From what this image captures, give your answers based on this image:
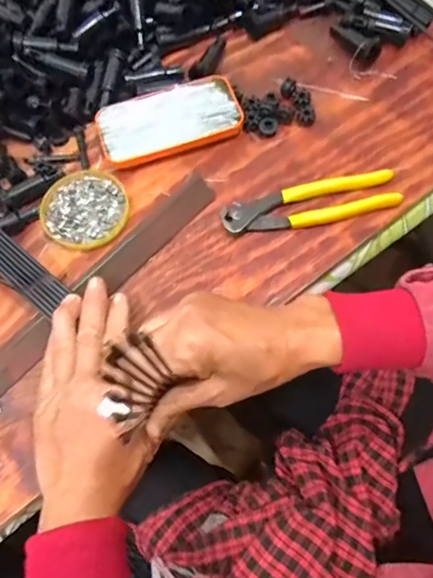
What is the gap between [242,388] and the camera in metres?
0.305

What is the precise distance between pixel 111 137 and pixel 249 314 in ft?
0.861

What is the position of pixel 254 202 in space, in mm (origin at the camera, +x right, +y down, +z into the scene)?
(37, -84, 442)

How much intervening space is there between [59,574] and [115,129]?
38.6 cm

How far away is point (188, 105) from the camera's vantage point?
18.84 inches

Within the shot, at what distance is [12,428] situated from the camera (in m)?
0.371

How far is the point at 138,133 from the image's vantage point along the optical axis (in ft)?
1.531

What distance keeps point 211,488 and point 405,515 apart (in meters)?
0.206

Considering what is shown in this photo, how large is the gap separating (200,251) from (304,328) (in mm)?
150

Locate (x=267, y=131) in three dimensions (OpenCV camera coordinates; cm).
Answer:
(5.3, -16.3, 47.2)

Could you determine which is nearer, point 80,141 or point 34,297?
point 34,297

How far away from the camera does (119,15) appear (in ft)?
1.665

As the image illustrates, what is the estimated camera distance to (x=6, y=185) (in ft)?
1.540

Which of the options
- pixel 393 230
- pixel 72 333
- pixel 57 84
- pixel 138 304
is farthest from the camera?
pixel 57 84

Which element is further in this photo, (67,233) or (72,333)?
(67,233)

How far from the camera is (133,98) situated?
1.563 ft

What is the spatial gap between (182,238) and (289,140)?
0.156 m

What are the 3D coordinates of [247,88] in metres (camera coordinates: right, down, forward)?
(0.035, -0.221, 0.504)

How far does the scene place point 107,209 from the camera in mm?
445

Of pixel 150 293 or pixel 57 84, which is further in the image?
pixel 57 84

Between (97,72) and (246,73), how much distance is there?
0.165 m

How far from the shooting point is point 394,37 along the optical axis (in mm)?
513

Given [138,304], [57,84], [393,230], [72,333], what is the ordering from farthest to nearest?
[57,84]
[393,230]
[138,304]
[72,333]
